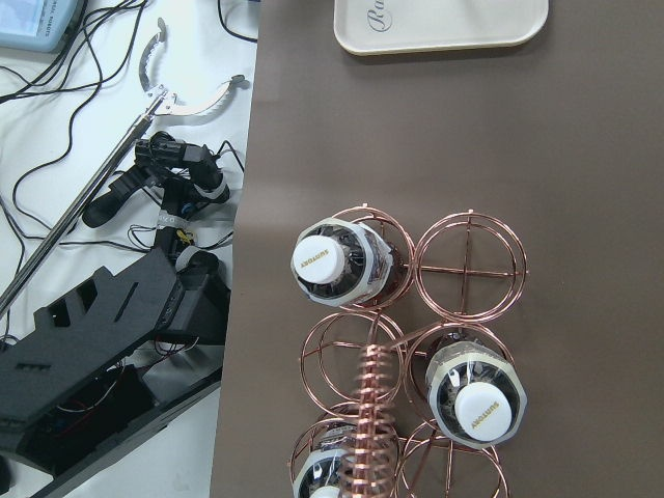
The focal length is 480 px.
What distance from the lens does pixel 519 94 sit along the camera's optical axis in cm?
49.4

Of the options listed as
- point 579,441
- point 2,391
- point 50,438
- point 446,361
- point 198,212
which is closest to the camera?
point 446,361

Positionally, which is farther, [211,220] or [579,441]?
[211,220]

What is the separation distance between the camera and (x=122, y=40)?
0.730m

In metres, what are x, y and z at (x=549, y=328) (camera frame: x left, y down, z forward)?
(-0.211, 0.075, 0.471)

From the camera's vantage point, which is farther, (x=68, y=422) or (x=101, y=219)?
(x=101, y=219)

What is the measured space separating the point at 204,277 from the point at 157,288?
2.23 inches

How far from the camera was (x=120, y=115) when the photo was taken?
2.362 ft

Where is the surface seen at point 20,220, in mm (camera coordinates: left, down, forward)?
(485, -49, 748)

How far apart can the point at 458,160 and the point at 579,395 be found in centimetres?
25.9

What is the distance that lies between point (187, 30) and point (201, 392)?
1.682ft

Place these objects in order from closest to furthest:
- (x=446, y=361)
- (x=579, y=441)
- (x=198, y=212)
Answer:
(x=446, y=361) → (x=579, y=441) → (x=198, y=212)

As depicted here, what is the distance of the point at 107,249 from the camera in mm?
705

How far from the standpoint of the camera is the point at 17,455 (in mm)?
488

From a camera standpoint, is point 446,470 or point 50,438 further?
point 50,438

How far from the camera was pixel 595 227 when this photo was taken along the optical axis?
468mm

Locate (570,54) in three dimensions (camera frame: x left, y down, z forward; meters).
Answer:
(-0.240, -0.199, 0.486)

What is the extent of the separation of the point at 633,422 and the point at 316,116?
0.441 meters

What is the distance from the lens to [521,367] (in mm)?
474

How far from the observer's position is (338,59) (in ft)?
1.774

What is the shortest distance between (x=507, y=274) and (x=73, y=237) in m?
0.611

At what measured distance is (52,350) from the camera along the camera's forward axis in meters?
0.537

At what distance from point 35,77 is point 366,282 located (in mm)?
714
